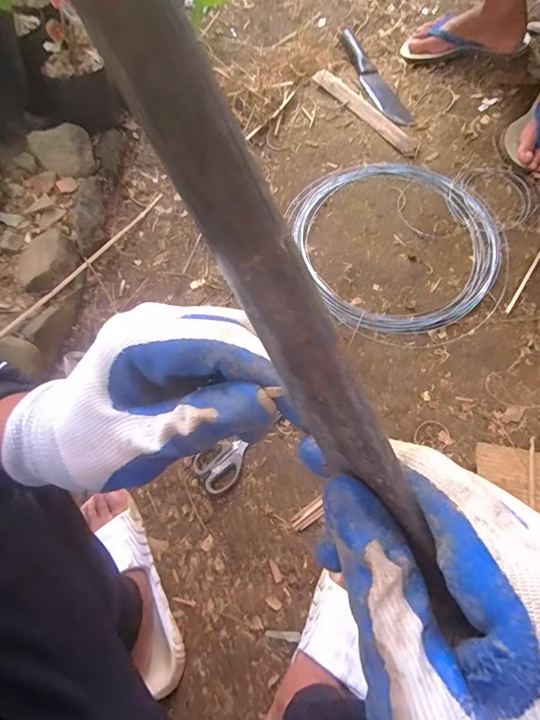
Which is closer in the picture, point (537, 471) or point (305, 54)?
point (537, 471)

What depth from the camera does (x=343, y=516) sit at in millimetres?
133

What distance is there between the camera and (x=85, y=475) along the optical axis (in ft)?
0.61

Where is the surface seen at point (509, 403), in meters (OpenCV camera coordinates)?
(0.383, 0.068, 0.671)

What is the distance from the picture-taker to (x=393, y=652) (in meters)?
0.12

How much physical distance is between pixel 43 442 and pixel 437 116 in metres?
0.97

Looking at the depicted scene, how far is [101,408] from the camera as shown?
175mm

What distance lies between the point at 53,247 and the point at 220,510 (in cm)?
56.3

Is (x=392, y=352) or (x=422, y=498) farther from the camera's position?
(x=392, y=352)

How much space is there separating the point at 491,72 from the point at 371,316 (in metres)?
0.63

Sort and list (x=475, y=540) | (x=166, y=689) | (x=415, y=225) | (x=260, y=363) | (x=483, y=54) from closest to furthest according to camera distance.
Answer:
(x=475, y=540) → (x=260, y=363) → (x=166, y=689) → (x=415, y=225) → (x=483, y=54)

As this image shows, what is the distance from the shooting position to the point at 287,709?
0.48 m

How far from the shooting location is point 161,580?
65.4cm

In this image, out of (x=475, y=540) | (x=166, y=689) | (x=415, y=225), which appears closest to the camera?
(x=475, y=540)

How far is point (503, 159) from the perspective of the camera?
2.596 feet

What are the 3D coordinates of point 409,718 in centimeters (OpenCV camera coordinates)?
(3.6, 9.3, 11.3)

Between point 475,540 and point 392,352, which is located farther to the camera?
point 392,352

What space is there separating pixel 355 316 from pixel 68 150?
64.6cm

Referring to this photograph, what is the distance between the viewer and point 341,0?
994 mm

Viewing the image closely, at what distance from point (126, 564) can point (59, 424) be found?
50.5 cm

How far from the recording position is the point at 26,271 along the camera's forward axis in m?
0.74

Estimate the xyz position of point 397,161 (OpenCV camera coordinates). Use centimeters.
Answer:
(25.5, -40.0, 81.3)

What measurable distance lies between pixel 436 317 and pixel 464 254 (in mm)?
137
